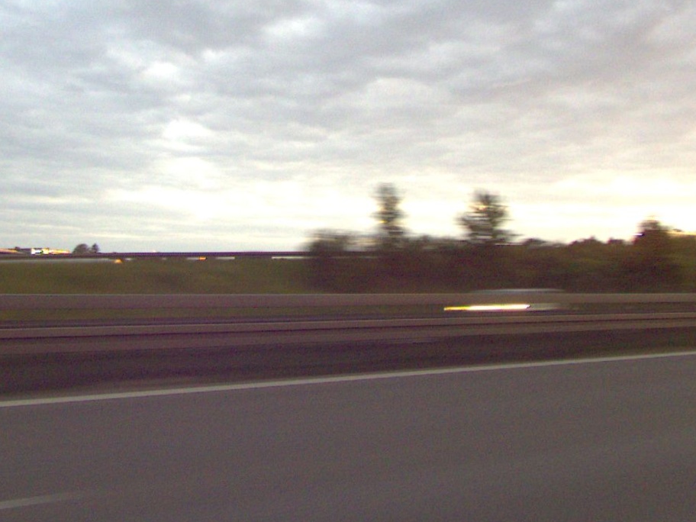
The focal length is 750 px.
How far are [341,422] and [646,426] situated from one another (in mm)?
3099

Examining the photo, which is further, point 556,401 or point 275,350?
point 275,350

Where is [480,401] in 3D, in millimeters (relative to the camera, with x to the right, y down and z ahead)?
(1538, 1607, 9323)

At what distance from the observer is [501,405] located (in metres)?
9.04

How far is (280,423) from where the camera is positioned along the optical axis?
7.37 meters

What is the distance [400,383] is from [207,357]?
3.95m

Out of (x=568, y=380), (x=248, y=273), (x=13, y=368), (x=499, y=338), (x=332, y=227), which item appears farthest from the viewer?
(x=332, y=227)

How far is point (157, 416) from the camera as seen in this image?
7530 mm

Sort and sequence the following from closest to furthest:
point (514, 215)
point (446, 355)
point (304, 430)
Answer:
point (304, 430) < point (446, 355) < point (514, 215)

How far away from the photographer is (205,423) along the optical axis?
7.16 m

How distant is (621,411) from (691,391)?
2.43 meters

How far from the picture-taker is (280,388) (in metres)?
9.55

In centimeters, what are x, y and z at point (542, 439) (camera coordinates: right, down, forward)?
(174, 156, 719)

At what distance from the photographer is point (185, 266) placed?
146ft

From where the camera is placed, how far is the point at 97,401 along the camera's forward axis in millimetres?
8117

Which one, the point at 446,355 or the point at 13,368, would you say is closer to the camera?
the point at 13,368

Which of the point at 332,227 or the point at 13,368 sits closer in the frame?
the point at 13,368

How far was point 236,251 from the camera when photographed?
50609mm

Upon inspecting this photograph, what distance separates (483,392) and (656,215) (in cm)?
6467

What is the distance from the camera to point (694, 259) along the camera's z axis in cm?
7671

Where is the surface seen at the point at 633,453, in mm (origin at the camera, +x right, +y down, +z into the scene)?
(2373, 1576, 6827)

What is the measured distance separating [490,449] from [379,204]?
49216 millimetres

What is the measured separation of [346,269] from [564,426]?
137 ft
